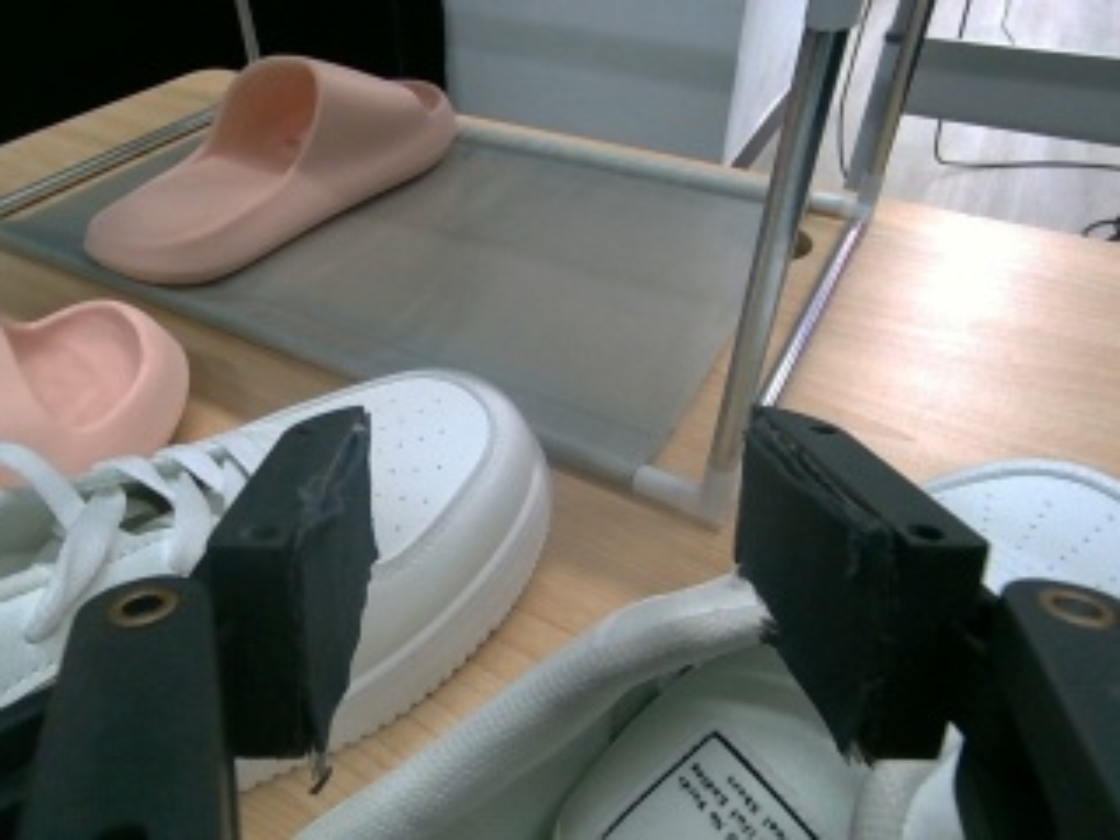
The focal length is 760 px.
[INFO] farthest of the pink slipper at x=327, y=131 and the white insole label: the pink slipper
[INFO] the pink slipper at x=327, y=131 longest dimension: 8 inches
